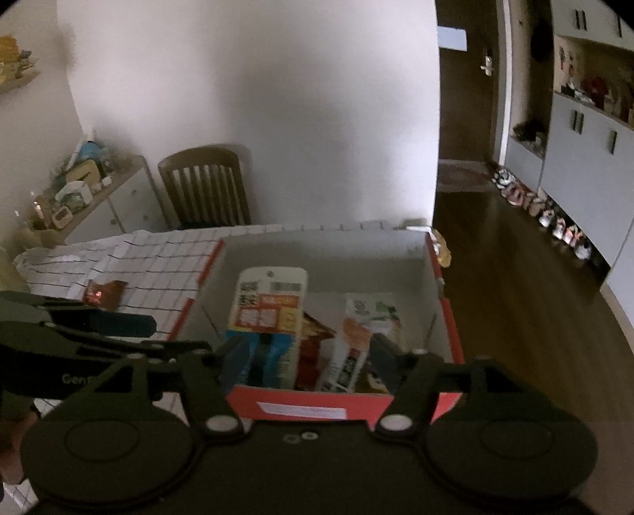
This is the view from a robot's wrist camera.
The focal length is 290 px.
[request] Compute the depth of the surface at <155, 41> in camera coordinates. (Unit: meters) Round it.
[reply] 0.77
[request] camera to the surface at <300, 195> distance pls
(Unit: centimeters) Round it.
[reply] 123
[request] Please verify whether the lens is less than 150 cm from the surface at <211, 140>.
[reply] Yes.
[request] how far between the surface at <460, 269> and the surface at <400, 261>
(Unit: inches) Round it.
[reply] 52
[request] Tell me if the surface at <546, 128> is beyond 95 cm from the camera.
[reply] Yes.
